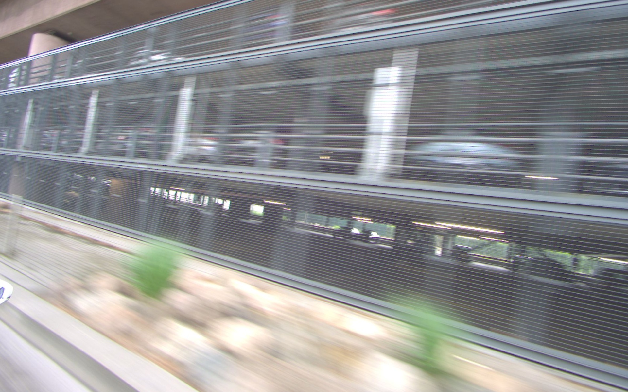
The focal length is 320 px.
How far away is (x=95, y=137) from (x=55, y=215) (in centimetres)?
318

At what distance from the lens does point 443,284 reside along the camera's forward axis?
12567 mm

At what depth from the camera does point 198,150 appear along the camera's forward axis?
300 inches

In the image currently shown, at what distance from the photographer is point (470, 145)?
18.0ft

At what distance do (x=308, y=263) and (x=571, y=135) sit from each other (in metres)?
9.61

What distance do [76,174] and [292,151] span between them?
8.42 m

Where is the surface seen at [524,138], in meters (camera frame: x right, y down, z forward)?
(2.90, -0.89, 4.47)

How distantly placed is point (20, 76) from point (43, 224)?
9.41m

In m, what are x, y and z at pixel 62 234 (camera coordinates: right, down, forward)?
(-6.26, 0.70, 7.98)

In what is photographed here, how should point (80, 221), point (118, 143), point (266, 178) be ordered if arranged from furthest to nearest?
point (80, 221)
point (118, 143)
point (266, 178)

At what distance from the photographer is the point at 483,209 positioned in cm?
447

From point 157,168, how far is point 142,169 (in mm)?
688

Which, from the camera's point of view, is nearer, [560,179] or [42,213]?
[560,179]

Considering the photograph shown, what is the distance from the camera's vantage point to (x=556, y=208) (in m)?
4.06

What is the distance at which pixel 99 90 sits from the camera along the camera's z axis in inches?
447

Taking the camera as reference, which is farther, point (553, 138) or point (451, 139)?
point (451, 139)

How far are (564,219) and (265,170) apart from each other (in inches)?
199

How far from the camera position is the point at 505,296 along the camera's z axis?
11896 millimetres

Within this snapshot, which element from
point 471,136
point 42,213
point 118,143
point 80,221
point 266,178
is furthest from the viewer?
point 42,213

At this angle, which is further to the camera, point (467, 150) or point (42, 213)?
point (42, 213)

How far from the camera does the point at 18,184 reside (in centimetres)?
1566

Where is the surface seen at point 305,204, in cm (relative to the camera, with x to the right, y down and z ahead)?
(-18, -1, 601)

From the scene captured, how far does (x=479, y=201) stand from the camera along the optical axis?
14.8ft
